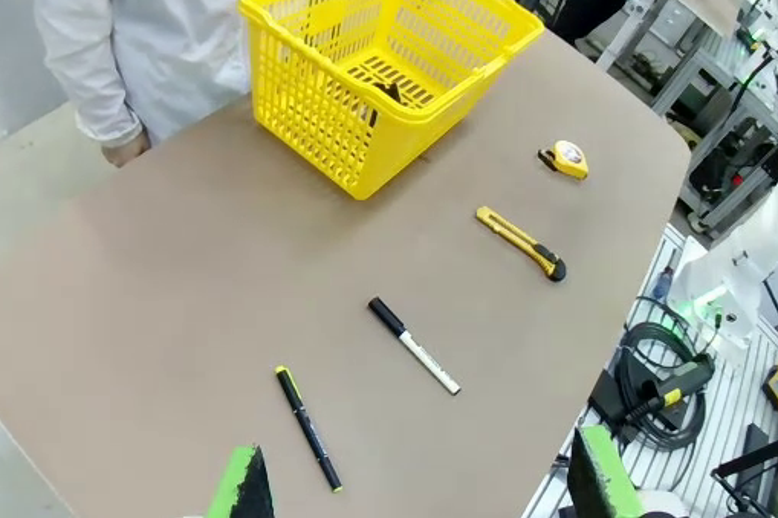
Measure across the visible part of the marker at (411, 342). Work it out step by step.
True size: about 13.7 cm
Edge pixels: (372, 300), (457, 392)
Size in the image = sqrt((457 - 372)^2 + (392 - 300)^2) = 125 px
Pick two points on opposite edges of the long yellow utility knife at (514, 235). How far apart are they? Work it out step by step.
True size: about 14.6 cm
Edge pixels: (481, 207), (564, 277)
Size in the image = sqrt((564 - 481)^2 + (277 - 207)^2) = 109 px
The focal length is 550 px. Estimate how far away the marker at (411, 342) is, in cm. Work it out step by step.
Depth = focal length * true size / size in the image = 550 * 13.7 / 125 = 60.3 cm
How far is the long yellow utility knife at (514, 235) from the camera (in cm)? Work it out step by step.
Depth = focal length * true size / size in the image = 550 * 14.6 / 109 = 73.7 cm
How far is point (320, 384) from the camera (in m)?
0.55
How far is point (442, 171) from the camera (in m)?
0.75
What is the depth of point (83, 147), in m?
1.70
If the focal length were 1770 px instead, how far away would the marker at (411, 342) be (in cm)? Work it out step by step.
Depth = focal length * true size / size in the image = 1770 * 13.7 / 125 = 194.0 cm
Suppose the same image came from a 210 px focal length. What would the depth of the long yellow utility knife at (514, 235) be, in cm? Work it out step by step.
Depth = focal length * true size / size in the image = 210 * 14.6 / 109 = 28.1 cm
